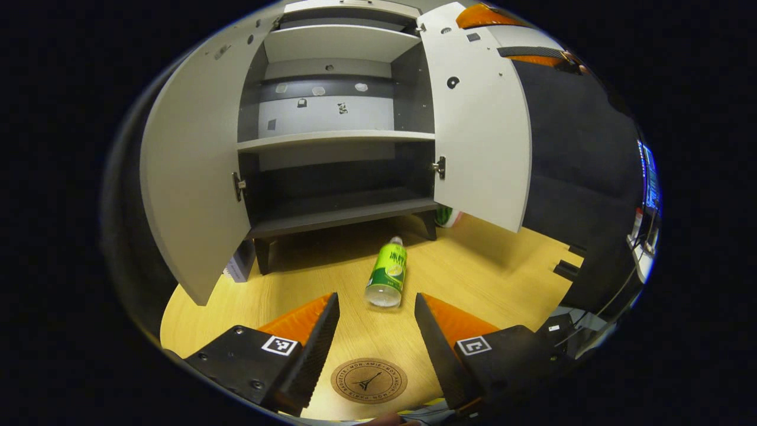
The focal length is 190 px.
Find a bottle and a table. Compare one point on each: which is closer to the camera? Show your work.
Bottle: pixel (387, 272), depth ~ 30.2 cm
Table: pixel (502, 266), depth ~ 37.5 cm
Depths: 30.2 < 37.5
Answer: bottle
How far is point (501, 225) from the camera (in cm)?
29.3
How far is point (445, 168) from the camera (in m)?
0.407
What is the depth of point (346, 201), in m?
0.500
